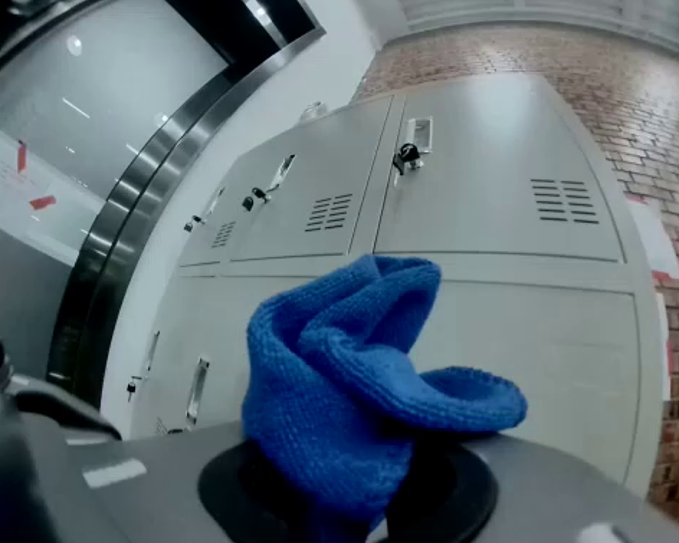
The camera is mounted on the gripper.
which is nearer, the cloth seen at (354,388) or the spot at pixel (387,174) cloth seen at (354,388)
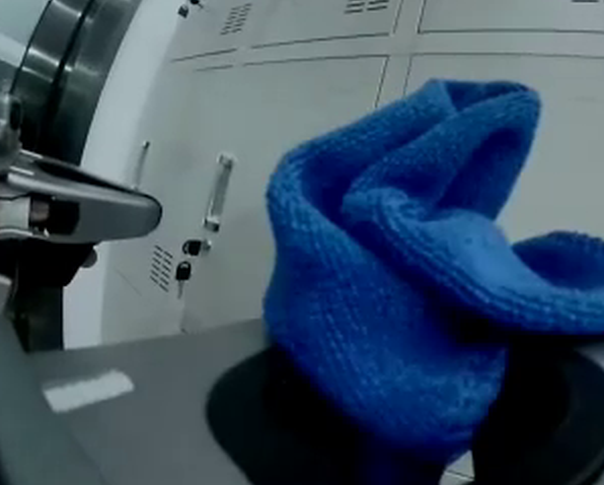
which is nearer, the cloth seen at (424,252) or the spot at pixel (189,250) cloth seen at (424,252)
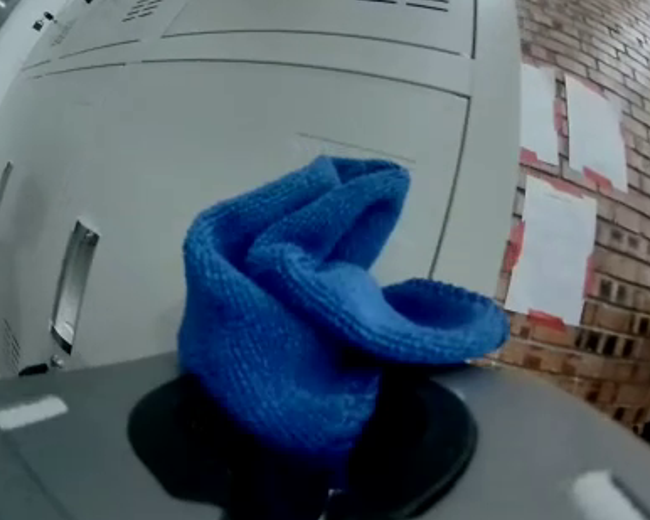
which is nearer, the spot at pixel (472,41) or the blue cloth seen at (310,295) blue cloth seen at (310,295)
